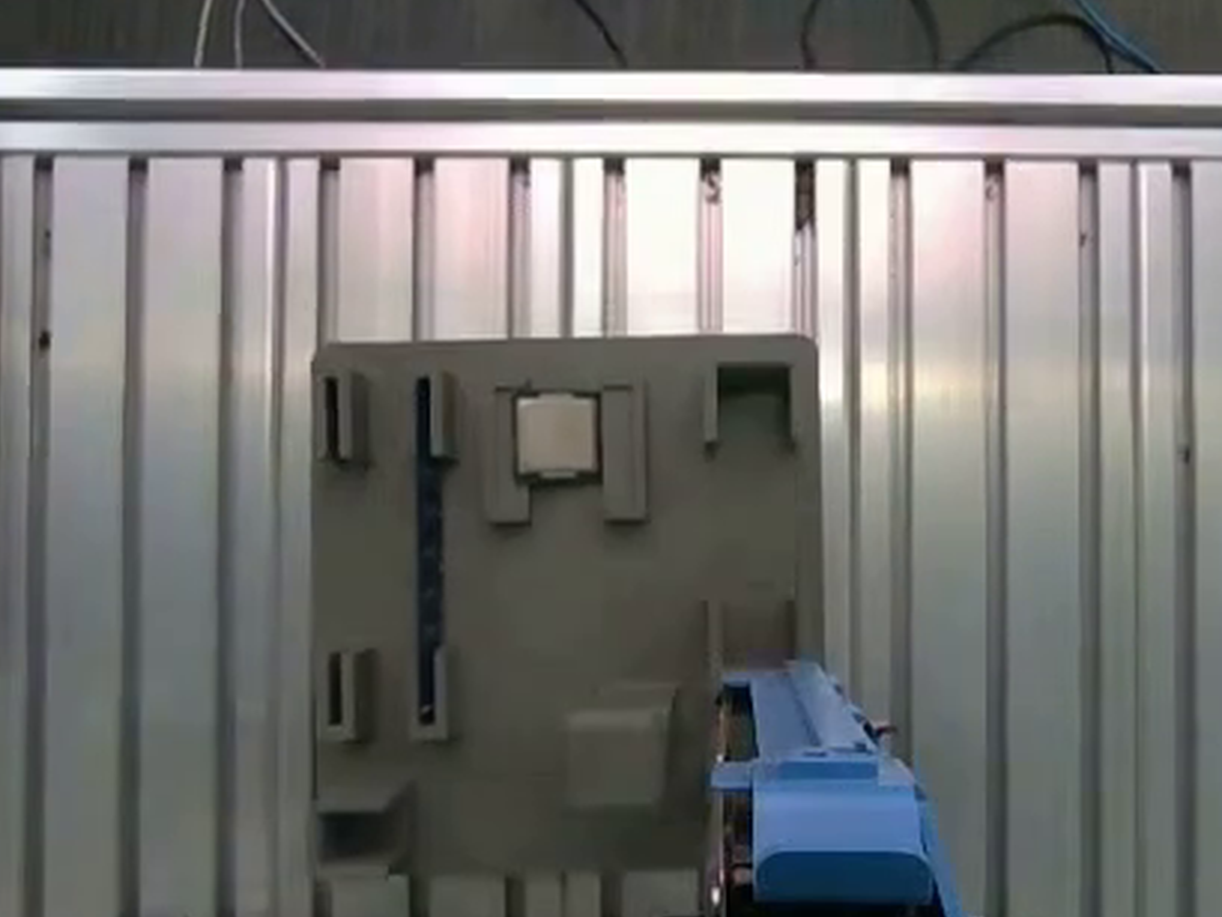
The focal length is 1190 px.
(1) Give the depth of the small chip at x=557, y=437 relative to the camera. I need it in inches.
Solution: 18.8 in
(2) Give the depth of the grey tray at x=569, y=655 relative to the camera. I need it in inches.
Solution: 19.1 in
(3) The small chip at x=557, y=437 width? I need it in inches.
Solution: 1.3 in
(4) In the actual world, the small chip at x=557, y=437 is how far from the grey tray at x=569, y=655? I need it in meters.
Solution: 0.089 m
